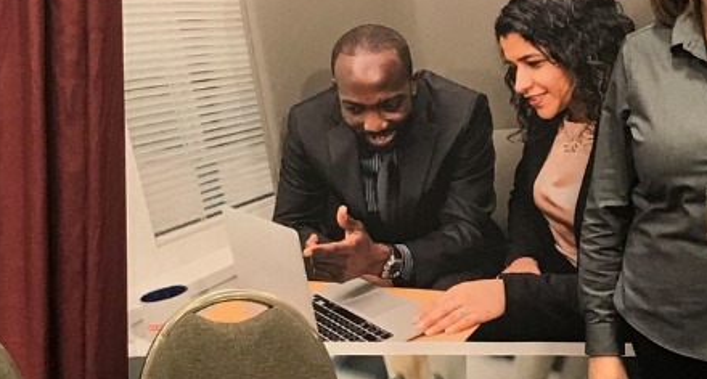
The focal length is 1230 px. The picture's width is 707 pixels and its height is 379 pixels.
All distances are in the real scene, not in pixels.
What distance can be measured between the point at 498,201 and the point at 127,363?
89cm

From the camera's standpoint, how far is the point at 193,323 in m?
2.32

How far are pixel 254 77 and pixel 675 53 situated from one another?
93 cm

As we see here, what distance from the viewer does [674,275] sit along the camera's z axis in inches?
82.7

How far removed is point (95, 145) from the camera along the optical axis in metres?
2.78

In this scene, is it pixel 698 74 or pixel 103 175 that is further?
pixel 103 175

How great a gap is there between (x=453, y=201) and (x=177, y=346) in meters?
0.71

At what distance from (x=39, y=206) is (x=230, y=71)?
0.53 metres

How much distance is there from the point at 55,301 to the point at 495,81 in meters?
1.12

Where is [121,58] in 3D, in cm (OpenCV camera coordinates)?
(-52, -29, 278)

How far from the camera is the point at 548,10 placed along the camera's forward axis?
2624mm

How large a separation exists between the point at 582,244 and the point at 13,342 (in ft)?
4.22

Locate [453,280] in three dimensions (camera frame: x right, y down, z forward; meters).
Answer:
(0.22, 0.20, 2.69)

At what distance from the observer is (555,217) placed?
8.82 feet

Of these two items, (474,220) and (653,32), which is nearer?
(653,32)

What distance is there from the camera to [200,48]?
2593 mm

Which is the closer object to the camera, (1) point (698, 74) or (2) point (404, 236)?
(1) point (698, 74)

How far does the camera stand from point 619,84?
2.19 metres

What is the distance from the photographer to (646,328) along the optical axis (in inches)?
84.1

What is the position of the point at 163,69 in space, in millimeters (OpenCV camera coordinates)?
(-394, -249, 2574)

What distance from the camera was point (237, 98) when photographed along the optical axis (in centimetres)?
262
